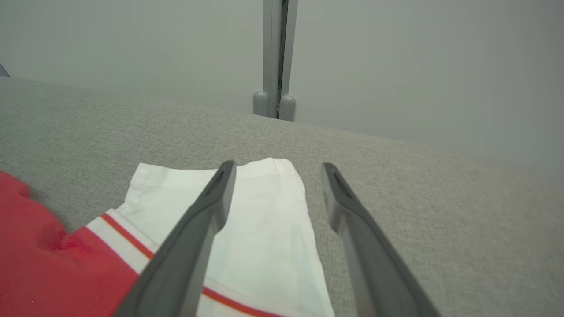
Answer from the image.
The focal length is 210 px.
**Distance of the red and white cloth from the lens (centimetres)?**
13.3 cm

